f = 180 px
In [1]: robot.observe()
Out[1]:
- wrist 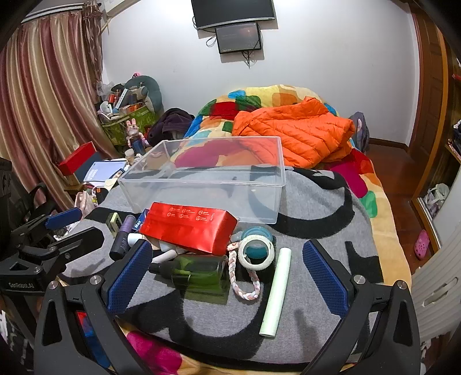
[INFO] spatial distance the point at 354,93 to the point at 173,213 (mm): 2036
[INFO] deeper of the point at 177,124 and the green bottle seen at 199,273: point at 177,124
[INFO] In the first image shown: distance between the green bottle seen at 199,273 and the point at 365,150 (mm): 1985
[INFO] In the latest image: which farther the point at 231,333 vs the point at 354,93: point at 354,93
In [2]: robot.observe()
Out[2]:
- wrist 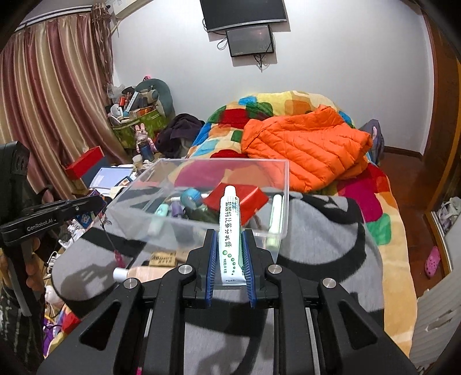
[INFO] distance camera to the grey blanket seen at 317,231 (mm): 234
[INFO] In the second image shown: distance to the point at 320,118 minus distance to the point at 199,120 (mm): -605
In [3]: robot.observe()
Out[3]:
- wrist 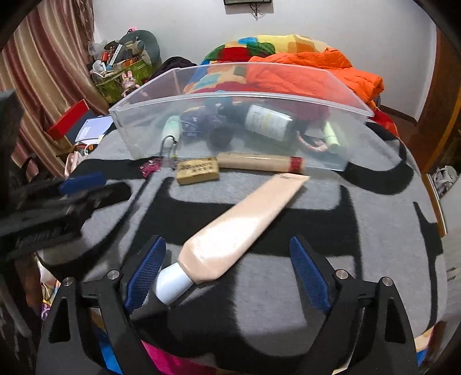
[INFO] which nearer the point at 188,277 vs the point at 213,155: point at 188,277
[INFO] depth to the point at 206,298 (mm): 99
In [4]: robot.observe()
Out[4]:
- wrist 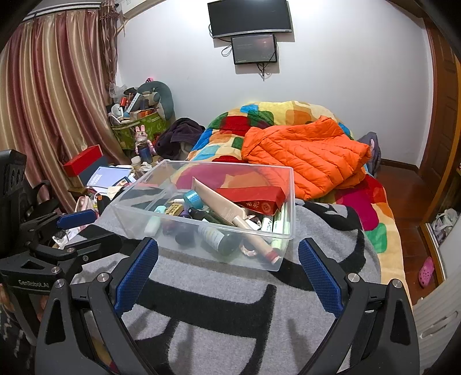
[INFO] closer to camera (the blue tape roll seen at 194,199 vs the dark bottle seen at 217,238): dark bottle
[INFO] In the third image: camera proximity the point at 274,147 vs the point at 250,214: point at 250,214
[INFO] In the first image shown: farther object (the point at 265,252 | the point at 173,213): point at 173,213
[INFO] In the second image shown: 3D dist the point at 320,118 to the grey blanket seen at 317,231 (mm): 511
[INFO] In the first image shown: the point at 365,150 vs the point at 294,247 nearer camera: point at 294,247
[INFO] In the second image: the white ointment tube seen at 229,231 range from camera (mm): 114
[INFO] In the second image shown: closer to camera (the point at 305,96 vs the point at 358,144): point at 358,144
